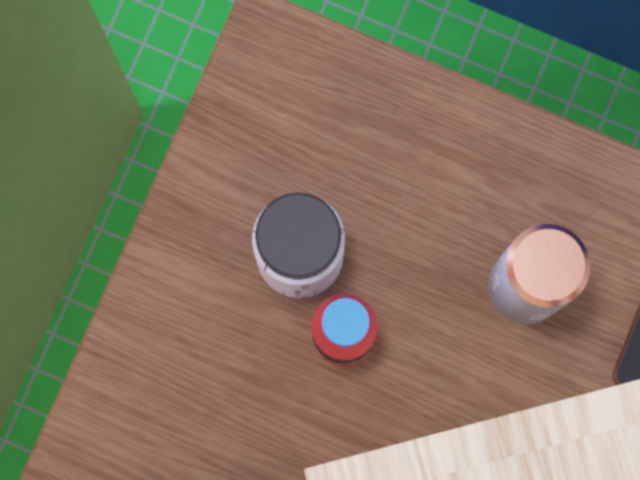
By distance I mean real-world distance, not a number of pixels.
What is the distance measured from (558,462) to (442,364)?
0.549m

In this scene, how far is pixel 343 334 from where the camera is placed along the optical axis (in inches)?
45.60

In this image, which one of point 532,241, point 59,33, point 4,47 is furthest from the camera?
point 59,33

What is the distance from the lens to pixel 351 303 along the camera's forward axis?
116.1cm

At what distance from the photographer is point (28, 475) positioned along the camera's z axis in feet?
4.097

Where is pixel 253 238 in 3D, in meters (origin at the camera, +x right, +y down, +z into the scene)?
(-0.043, -0.001, 1.177)

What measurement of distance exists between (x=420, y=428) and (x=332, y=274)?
13.4 centimetres

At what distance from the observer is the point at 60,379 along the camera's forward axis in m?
2.116

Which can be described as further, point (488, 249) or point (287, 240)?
point (488, 249)

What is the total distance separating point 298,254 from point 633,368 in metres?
0.262

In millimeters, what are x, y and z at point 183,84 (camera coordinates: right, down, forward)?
(-164, -186, 2162)

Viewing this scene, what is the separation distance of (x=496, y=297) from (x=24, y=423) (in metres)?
1.015

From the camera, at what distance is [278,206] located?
1.160 meters

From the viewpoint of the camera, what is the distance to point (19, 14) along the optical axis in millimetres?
1434

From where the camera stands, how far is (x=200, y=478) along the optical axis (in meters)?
1.249

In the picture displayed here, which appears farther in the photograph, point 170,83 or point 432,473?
point 170,83

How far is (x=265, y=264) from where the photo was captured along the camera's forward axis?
3.848 ft

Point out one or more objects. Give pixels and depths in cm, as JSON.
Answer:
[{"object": "bottle", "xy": [344, 329], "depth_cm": 115.9}, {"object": "can", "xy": [539, 274], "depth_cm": 113.3}]
